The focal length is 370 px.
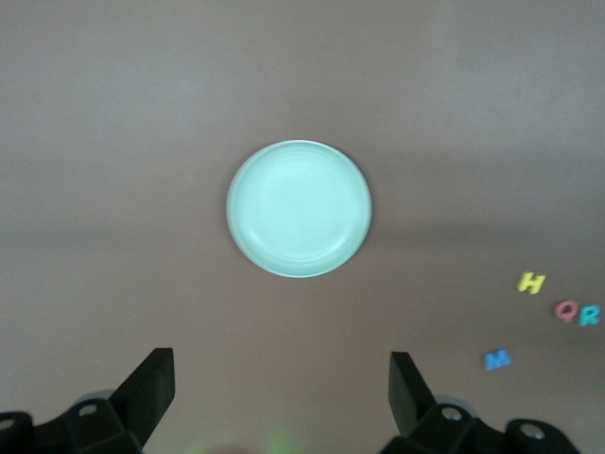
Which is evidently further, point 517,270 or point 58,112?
point 517,270

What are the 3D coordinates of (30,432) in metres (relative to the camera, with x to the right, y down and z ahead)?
(-0.075, 0.055, 0.099)

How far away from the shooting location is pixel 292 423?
25.59 inches

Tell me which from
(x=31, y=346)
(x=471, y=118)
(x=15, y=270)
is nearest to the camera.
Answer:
(x=471, y=118)

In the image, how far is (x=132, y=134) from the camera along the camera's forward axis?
0.51 m

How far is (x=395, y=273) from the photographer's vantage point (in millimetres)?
574

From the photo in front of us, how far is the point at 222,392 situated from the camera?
63.2 centimetres

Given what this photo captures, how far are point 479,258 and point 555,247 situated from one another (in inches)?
4.67

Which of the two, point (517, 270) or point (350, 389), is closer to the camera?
point (517, 270)

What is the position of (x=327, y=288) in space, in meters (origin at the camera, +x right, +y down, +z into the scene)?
(0.035, 0.090, 0.579)

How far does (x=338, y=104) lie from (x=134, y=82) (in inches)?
11.02

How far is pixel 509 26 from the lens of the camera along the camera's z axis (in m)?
0.48

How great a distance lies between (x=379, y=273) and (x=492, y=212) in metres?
0.19

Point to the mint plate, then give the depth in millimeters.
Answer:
(298, 207), 539 millimeters

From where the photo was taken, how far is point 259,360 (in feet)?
2.02

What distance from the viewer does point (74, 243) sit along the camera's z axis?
556 millimetres

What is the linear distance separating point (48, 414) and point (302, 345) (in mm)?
468

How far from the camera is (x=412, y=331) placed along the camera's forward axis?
60.2cm
